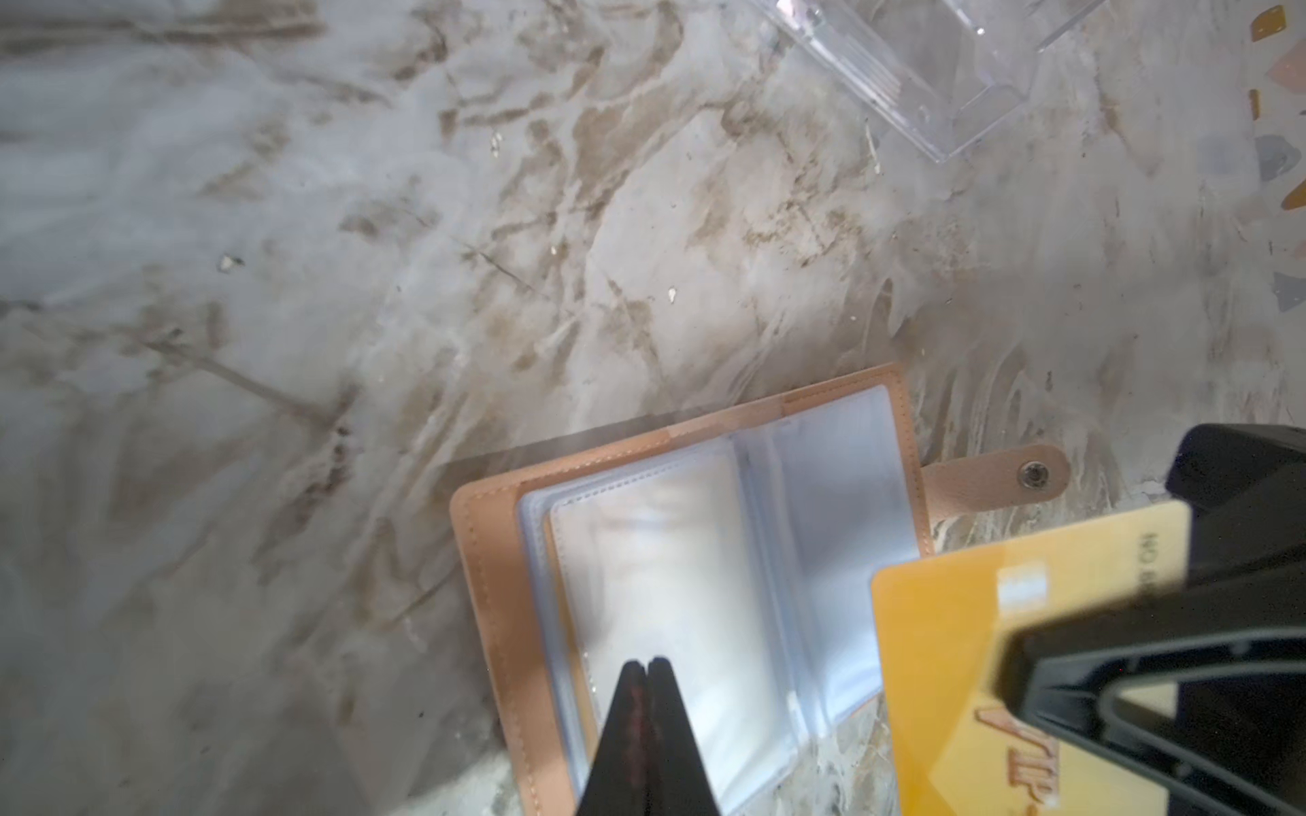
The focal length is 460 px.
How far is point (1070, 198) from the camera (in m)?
0.246
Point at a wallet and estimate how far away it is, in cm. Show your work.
Location: (700, 542)
Endpoints: (732, 407), (823, 734)
Size in pixels = √((823 - 732)² + (734 - 407)²) = 339 px
Actual size ≈ 10.1 cm
Distance from the camera = focal length × actual size / size in pixels = 460 × 10.1 / 339 = 13.7 cm
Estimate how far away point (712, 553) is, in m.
0.128
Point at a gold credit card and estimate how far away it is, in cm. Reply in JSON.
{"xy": [977, 763], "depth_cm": 9.5}
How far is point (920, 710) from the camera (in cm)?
9.4
